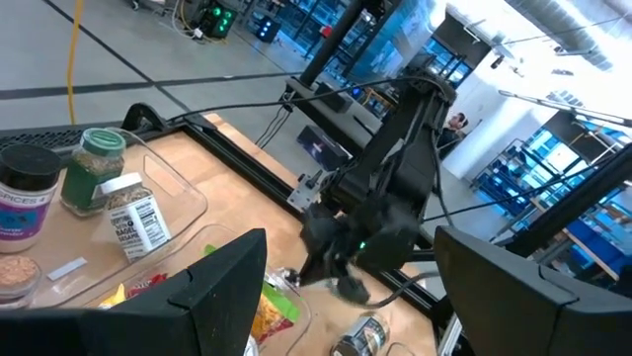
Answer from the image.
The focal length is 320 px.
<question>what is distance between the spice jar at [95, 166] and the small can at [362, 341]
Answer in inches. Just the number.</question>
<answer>16.5</answer>
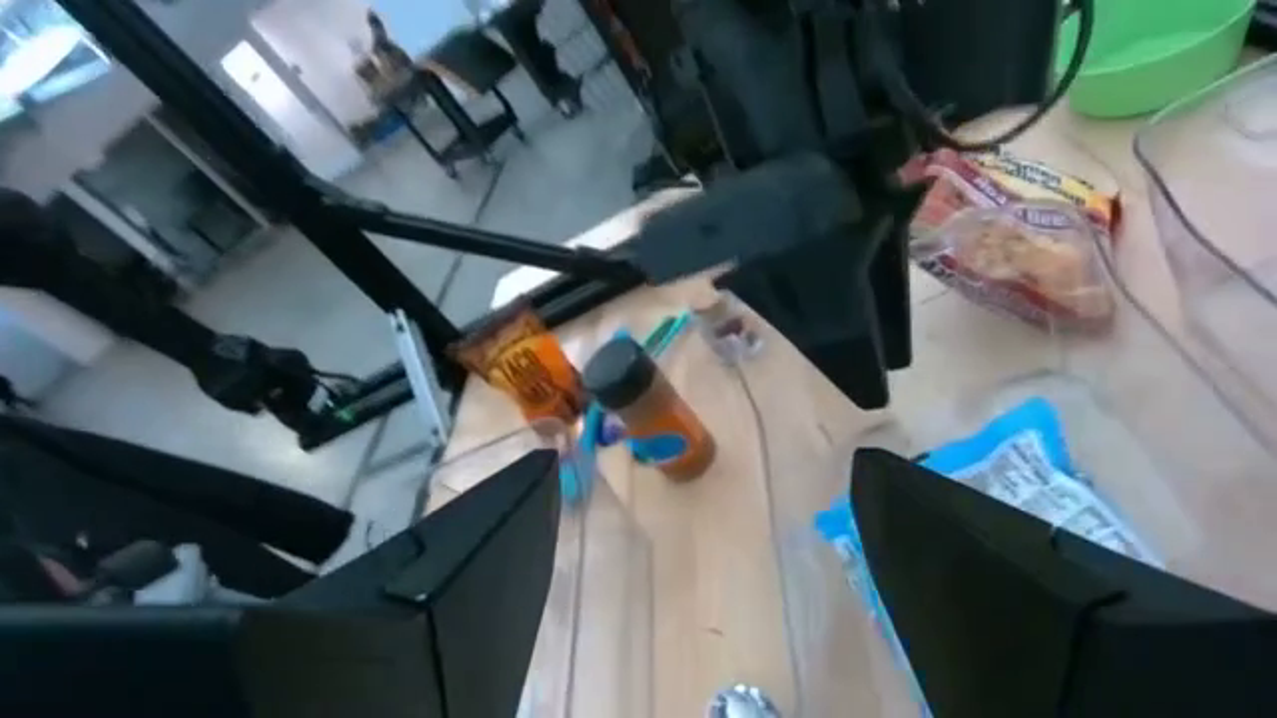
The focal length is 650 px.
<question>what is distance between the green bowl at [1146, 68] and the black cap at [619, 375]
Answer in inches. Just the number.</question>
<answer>15.7</answer>
